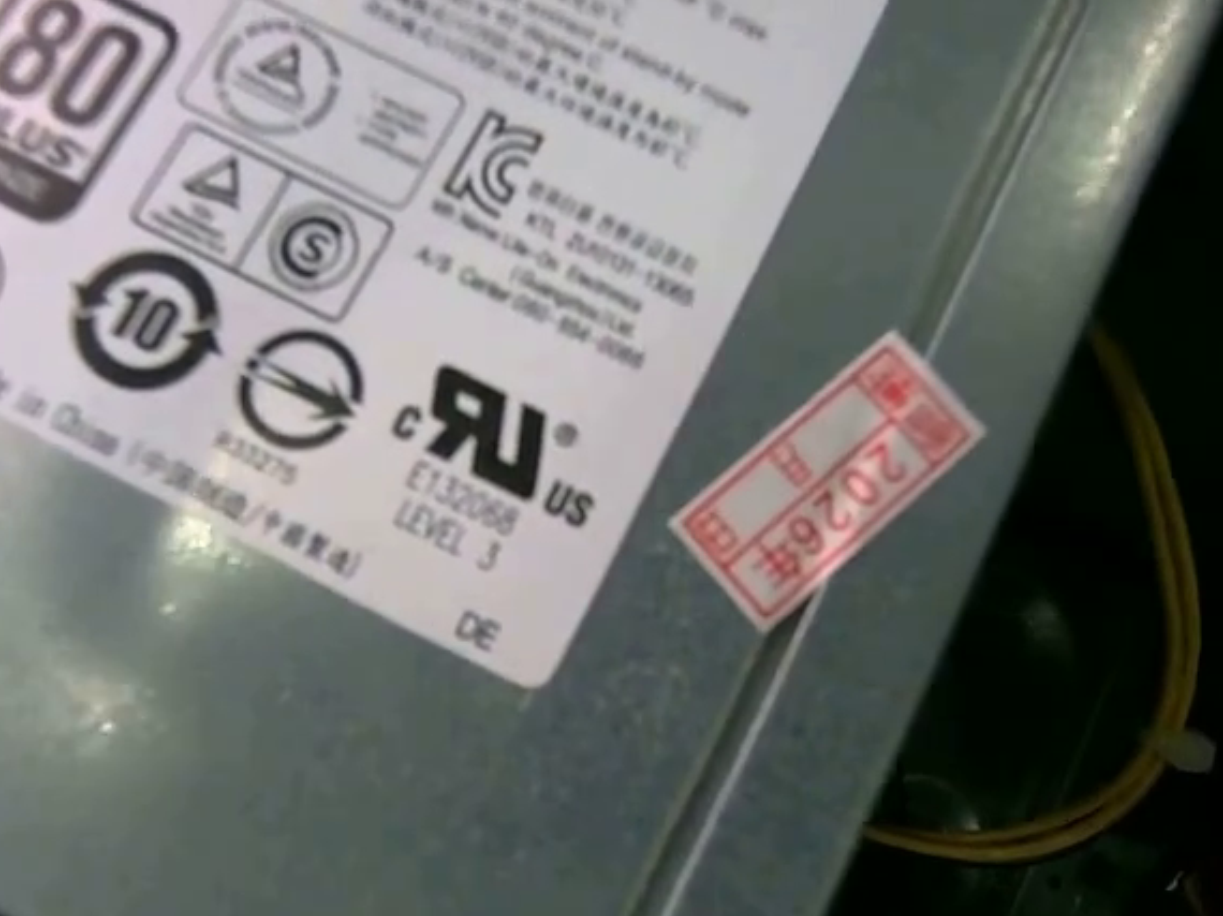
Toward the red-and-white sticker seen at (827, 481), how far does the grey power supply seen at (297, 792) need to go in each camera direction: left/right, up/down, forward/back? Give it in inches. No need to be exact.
1 inch right, then 1 inch up, then 0 inches forward
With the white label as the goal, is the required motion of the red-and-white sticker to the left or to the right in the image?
left
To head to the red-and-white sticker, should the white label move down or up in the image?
down
